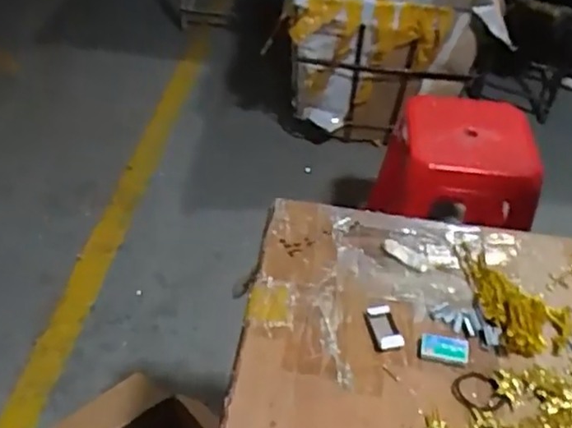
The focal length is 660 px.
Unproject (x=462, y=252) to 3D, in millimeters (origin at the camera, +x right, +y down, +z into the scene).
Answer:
(239, 52, 893)

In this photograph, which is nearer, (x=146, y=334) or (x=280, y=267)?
(x=280, y=267)

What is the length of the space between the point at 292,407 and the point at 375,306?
16.9 centimetres

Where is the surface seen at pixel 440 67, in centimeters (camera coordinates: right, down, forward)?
(48.5, -45.9, 205.8)

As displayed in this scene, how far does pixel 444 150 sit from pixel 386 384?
86.1 cm

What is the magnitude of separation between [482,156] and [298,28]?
2.349 feet

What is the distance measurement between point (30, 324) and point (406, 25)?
4.357 feet

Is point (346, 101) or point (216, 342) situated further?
point (346, 101)

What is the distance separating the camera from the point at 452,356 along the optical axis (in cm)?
76.1

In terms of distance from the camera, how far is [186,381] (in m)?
1.566

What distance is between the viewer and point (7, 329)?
1.696 meters

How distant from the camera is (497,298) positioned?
2.670 ft

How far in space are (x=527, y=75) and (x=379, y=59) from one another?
2.942 feet

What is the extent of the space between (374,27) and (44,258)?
1147 mm

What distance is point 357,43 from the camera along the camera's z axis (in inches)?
77.41

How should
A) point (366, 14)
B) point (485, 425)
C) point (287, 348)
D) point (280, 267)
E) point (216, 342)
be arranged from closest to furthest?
1. point (485, 425)
2. point (287, 348)
3. point (280, 267)
4. point (216, 342)
5. point (366, 14)

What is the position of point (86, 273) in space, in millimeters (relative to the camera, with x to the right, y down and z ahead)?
(-574, 173, 1917)

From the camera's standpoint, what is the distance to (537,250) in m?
0.922

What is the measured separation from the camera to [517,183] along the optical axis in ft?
4.930

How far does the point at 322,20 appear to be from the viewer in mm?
1940

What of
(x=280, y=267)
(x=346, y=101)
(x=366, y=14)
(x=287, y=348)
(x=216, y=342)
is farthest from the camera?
(x=346, y=101)

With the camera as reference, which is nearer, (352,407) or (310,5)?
(352,407)

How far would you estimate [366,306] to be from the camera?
81.2 cm
